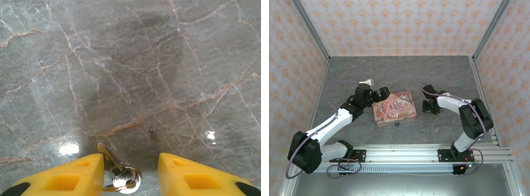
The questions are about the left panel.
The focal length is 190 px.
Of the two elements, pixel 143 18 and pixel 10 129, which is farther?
pixel 10 129

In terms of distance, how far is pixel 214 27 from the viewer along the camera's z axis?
75 millimetres

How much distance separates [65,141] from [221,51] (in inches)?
3.27

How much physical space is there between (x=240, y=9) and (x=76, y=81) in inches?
2.92

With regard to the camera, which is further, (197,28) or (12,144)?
(12,144)

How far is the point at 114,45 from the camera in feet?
0.262

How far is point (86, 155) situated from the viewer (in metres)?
0.096

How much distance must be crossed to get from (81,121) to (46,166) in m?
0.034

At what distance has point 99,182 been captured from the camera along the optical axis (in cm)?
8.4

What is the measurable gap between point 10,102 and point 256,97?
11.4cm

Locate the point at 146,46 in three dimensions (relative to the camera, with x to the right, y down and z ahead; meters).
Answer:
(0.007, -0.022, 0.079)

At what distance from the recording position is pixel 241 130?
8.6cm

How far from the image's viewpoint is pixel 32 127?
9.4 cm

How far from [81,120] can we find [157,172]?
0.150ft

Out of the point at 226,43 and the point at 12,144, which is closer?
the point at 226,43

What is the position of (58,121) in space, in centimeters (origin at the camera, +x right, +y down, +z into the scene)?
(-3.5, 1.1, 9.2)

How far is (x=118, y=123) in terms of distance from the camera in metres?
0.090

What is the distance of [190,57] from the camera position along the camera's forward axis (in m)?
0.079

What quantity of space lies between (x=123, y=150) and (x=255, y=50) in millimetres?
73

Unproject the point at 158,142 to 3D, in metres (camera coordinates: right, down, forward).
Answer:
(0.013, 0.021, 0.091)

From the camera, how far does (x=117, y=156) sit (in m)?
0.095
